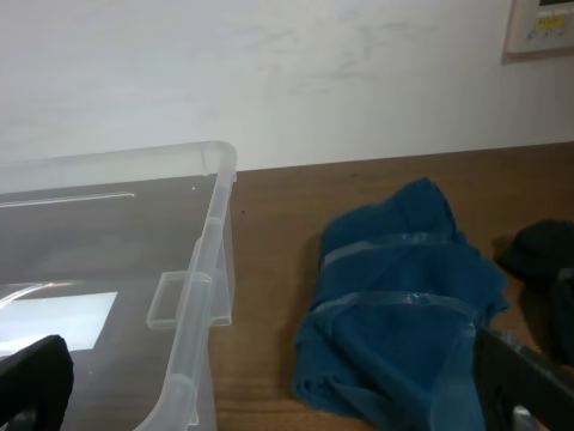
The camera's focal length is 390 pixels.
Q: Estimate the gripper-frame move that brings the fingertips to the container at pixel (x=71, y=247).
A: Move the gripper 18.7 cm to the left, 12.1 cm down and 26.8 cm forward.
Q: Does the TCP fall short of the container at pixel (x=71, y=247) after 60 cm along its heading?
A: No.
